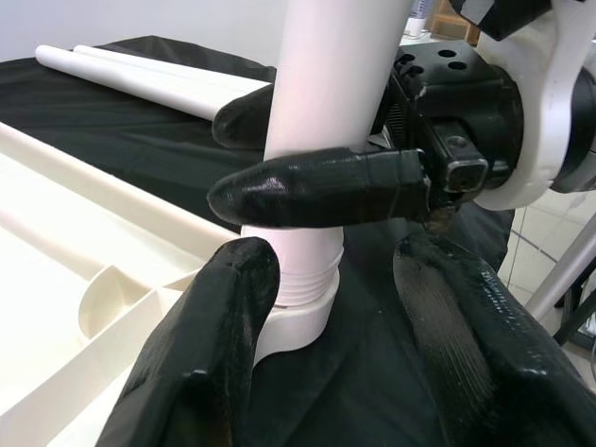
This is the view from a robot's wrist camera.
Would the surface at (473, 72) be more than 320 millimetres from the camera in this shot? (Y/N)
N
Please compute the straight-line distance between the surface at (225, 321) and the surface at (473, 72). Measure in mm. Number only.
115
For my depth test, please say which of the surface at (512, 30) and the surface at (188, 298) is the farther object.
surface at (512, 30)
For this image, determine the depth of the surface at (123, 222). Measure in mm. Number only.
259
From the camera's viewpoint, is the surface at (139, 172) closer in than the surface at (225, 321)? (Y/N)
N
